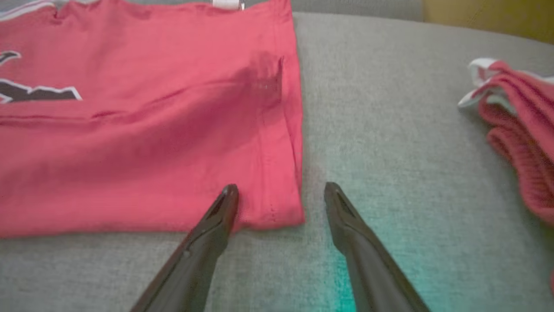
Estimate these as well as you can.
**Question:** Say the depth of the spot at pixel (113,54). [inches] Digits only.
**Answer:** 6.2

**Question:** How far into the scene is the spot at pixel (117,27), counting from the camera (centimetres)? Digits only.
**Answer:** 17.9

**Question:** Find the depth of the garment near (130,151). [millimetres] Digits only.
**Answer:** 99

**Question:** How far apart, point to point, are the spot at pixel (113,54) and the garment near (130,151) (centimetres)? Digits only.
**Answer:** 11.3

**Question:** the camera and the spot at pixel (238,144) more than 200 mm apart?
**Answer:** no

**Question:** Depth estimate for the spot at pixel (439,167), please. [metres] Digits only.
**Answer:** 0.116

